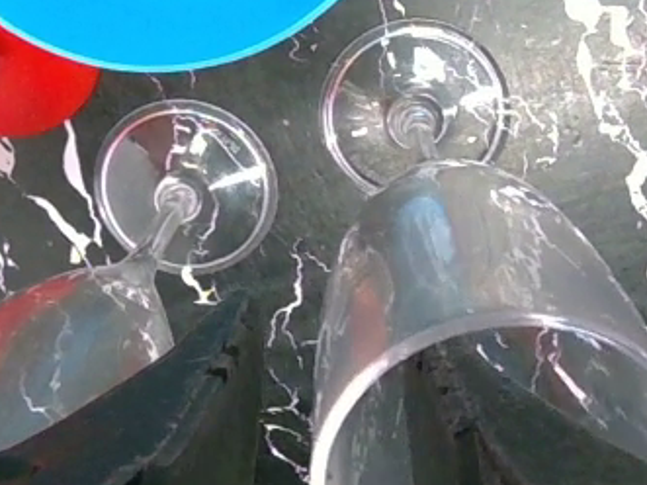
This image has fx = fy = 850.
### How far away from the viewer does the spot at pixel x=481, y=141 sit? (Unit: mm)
312 millimeters

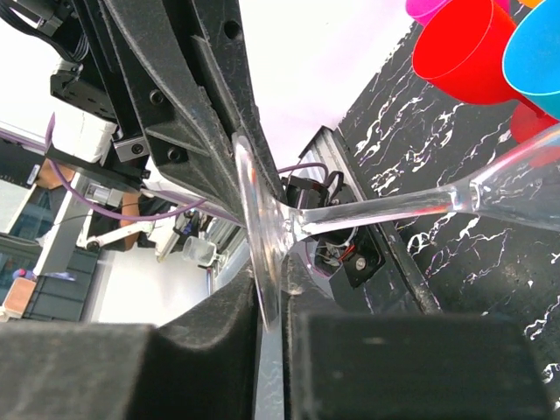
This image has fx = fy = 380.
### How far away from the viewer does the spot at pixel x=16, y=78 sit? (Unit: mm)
691 millimeters

